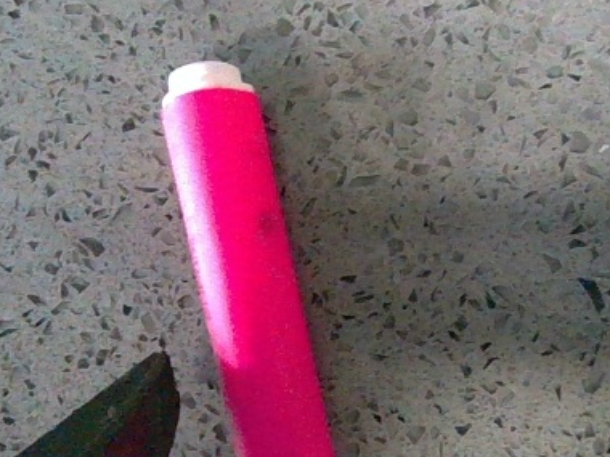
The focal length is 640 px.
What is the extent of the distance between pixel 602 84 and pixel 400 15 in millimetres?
35

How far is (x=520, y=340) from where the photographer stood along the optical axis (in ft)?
0.331

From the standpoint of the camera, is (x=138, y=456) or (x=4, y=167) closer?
(x=138, y=456)

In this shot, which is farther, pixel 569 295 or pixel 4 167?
pixel 4 167

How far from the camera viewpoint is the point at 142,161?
0.377ft

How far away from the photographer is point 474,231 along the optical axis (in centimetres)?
10.3

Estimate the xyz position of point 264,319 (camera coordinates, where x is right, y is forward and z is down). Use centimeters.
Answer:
(-0.6, 9.8, 1.4)

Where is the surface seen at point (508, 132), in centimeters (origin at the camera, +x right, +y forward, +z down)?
(3.3, 10.2, -1.6)

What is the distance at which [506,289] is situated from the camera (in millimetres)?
102

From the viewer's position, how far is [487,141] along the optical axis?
0.102 meters

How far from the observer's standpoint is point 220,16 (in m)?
0.112

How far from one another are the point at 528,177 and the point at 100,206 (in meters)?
0.074

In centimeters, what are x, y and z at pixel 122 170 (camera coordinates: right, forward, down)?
(-3.1, 11.5, -1.0)

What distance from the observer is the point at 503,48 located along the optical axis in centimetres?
10.2

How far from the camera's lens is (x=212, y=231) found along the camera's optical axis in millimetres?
98

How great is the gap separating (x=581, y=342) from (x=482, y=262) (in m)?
0.021

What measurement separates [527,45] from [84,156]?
7.8cm

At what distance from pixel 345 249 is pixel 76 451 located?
50 millimetres

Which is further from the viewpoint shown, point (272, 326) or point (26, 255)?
point (26, 255)

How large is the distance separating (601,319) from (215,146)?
6.7 cm

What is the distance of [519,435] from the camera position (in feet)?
0.332
